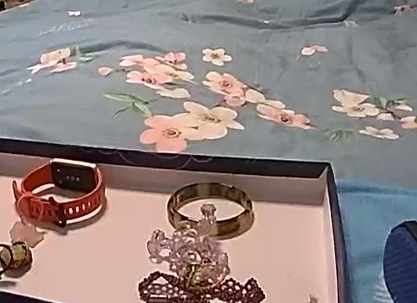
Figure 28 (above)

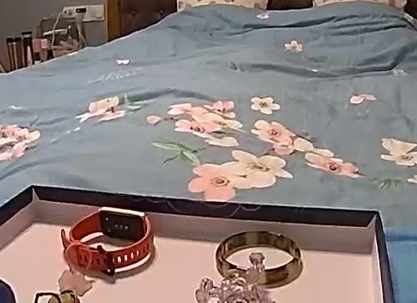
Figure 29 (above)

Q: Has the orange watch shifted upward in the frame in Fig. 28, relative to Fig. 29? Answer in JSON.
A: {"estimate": "yes"}
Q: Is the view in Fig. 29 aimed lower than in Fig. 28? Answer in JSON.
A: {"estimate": "no"}
